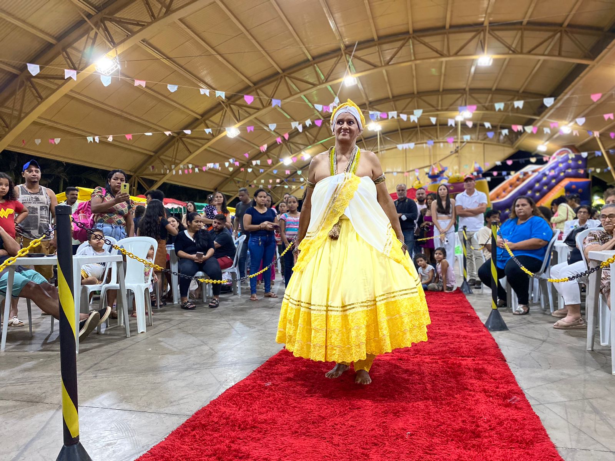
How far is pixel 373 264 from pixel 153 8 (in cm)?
901

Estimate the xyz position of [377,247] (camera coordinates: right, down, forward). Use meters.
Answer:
(0.40, 0.10, 2.48)

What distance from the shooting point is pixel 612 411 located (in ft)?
6.93

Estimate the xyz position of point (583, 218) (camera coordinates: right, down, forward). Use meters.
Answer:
(3.92, -0.18, 6.19)

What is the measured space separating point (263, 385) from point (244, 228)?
11.7ft

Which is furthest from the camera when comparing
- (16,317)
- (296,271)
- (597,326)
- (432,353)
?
(16,317)

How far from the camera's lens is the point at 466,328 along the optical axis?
395 centimetres

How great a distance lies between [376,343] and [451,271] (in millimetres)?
4394

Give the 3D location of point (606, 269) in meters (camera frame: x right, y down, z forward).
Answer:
(2.18, 0.28, 3.19)

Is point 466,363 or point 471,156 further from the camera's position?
point 471,156

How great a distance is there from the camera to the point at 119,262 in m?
3.91

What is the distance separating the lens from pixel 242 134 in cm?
1784

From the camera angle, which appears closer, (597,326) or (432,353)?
(432,353)

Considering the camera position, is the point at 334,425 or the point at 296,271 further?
the point at 296,271

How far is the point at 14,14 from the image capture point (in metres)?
8.02

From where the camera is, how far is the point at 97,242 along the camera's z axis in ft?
13.7

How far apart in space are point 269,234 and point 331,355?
383cm

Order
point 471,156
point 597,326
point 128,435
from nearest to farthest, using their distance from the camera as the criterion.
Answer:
point 128,435 < point 597,326 < point 471,156

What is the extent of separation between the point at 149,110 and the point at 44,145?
123 inches

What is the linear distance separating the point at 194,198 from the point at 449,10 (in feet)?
47.7

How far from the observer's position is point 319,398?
2322 mm

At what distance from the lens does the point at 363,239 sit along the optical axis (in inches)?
98.9

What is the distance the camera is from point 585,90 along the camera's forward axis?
13.8 meters
